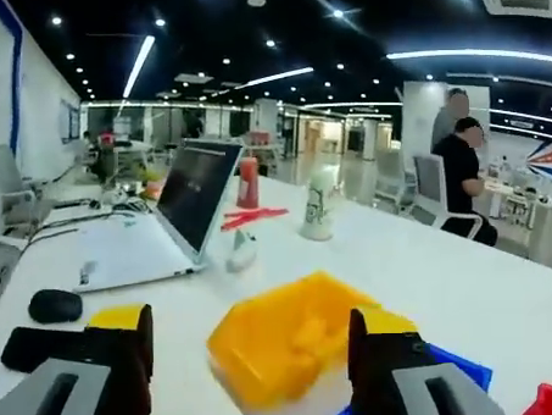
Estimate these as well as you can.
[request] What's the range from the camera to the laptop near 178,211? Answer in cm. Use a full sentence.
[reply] Judging by eye, the laptop near 178,211 is 57.5 centimetres from the camera.
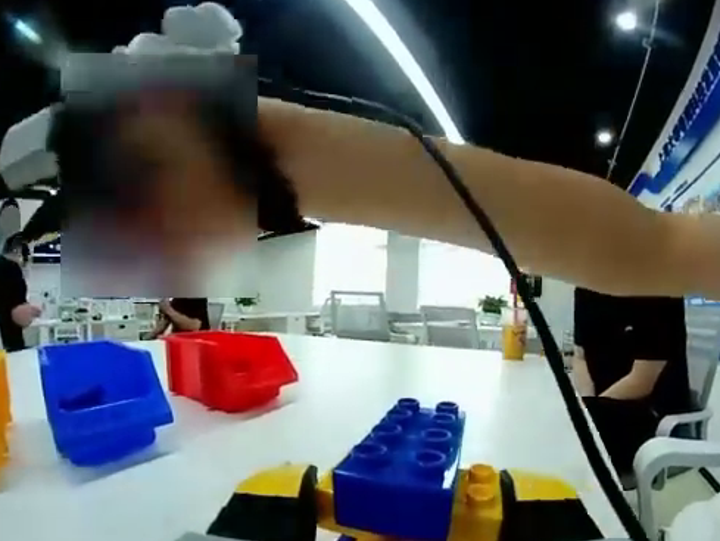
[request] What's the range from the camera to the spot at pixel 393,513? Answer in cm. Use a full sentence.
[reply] Judging by eye, the spot at pixel 393,513 is 6.0 centimetres from the camera.
